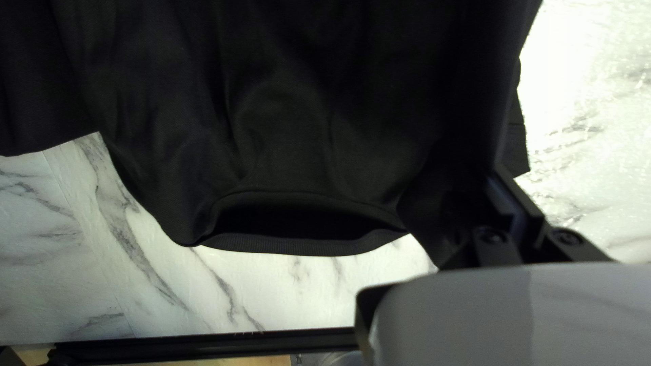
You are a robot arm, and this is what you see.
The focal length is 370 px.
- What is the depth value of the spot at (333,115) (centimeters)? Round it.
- Around 23 cm.
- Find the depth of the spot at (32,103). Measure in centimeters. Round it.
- Roughly 22 cm from the viewpoint.
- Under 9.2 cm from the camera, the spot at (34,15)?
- Nope
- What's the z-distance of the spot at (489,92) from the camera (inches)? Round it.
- 5 in, roughly.
